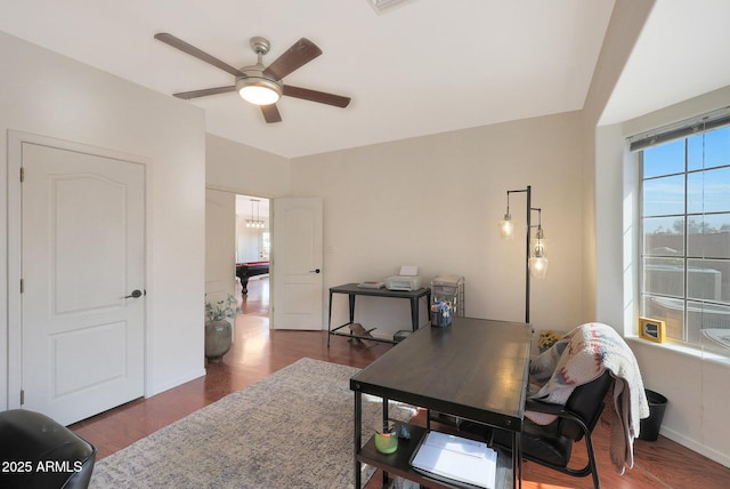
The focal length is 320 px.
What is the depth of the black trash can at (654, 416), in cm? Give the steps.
Edge pixels: (657, 392), (650, 441)
Physical size ≈ 33.1 cm
Size in the image = sqrt((657 - 650)^2 + (441 - 392)^2) = 49 px
Distance from the camera = focal length * physical size / size in the image = 320 * 33.1 / 49 = 216.2 cm
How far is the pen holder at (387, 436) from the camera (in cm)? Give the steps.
Edge pixels: (388, 422), (388, 454)
Physical size ≈ 15.2 cm
Size in the image = 454 - 422 = 32 px
Distance from the camera = focal length * physical size / size in the image = 320 * 15.2 / 32 = 152.0 cm
